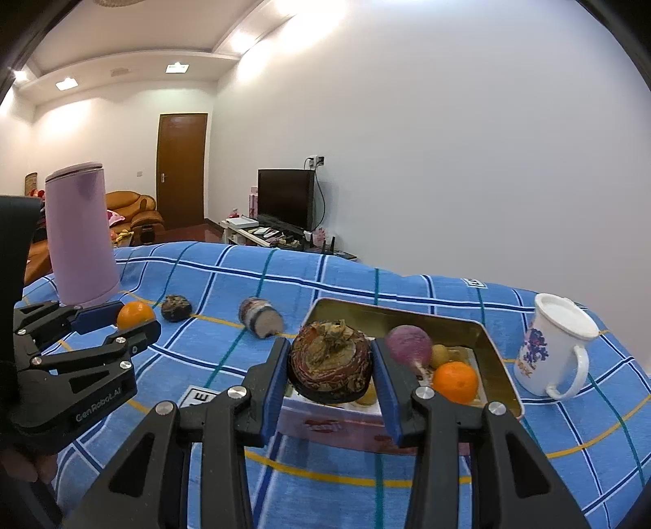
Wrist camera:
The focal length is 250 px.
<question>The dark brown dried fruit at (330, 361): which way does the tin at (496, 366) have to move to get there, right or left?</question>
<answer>left</answer>
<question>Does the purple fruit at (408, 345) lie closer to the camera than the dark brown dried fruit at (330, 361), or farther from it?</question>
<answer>farther</answer>
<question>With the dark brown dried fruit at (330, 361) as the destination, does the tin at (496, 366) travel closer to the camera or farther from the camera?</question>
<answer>closer</answer>
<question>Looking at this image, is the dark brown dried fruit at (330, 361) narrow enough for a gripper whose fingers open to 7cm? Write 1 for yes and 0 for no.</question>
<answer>1</answer>
